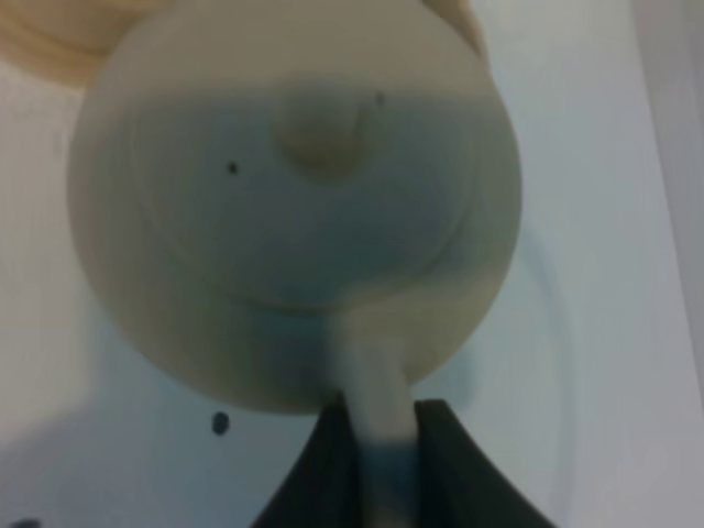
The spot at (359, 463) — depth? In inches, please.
about 4.0 in
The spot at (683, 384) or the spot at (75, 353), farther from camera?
the spot at (683, 384)
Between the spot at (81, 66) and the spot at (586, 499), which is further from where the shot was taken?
the spot at (586, 499)
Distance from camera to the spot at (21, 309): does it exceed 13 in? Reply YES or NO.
NO
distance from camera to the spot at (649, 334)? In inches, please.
about 13.7 in
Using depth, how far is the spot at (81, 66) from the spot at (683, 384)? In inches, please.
about 13.3 in
